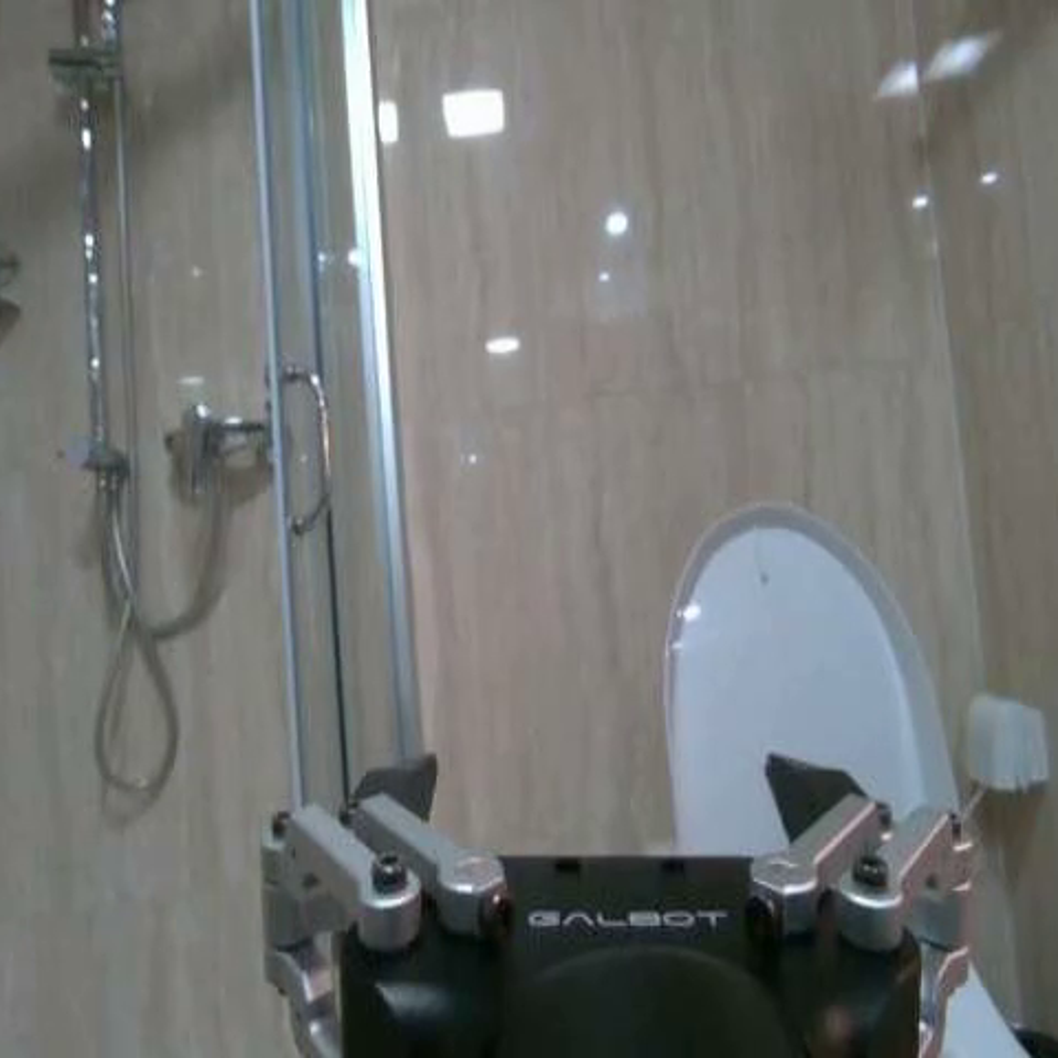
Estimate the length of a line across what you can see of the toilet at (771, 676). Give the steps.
Real span ~ 37.4 cm
Opposite edges: (663, 700), (915, 645)
Apparent span = sqrt((915 - 663)**2 + (700 - 645)**2) = 258 px
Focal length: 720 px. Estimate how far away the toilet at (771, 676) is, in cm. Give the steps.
Depth = focal length * real span / apparent span = 720 * 37.4 / 258 = 104.4 cm
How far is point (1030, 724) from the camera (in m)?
1.200
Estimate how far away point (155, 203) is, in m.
1.287
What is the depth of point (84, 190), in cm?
127.2
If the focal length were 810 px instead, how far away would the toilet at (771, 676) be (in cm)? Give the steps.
Depth = focal length * real span / apparent span = 810 * 37.4 / 258 = 117.4 cm
